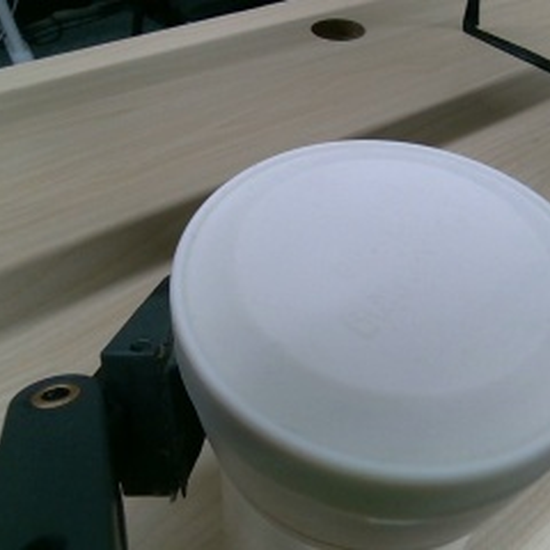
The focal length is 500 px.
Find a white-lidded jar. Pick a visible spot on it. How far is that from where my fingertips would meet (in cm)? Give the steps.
Where the fingertips would meet: pixel (363, 308), depth ≈ 11.4 cm
White-lidded jar: pixel (390, 333), depth ≈ 6.6 cm
Ahead = object depth − fingertip depth = 6.6 − 11.4 = -4.8 cm
Right of the fingertips ≈ 0.0 cm
Down from the fingertips ≈ 0.0 cm
Distance = √(ahead² + right² + down²) = √((-4.8)² + 0.0² + 0.0²) = 4.8 cm
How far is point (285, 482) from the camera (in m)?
0.061
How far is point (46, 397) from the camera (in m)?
0.069
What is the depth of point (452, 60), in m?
0.414
